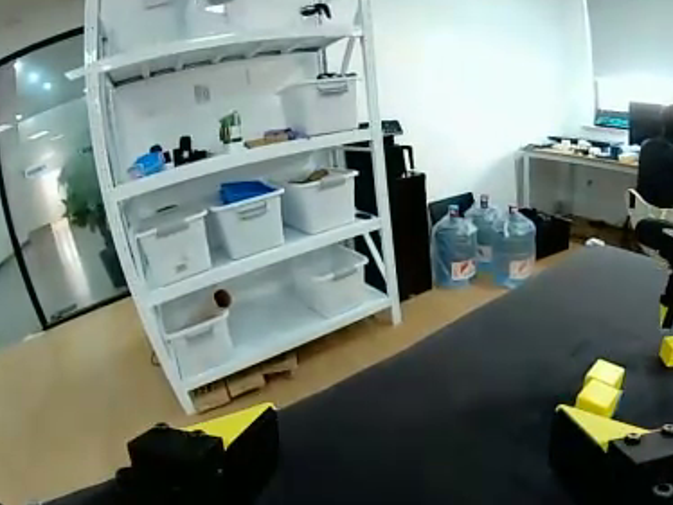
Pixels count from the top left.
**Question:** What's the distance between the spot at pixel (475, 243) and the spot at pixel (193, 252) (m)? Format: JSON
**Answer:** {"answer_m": 1.48}

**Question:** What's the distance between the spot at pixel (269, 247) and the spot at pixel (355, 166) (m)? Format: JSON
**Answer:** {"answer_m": 0.70}

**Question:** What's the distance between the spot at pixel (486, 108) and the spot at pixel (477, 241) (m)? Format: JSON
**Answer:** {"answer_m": 0.98}

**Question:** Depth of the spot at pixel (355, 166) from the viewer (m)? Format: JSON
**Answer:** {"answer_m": 1.92}

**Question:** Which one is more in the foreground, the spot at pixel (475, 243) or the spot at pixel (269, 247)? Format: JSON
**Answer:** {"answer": "spot at pixel (269, 247)"}

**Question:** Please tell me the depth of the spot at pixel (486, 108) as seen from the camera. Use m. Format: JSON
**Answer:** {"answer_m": 2.30}

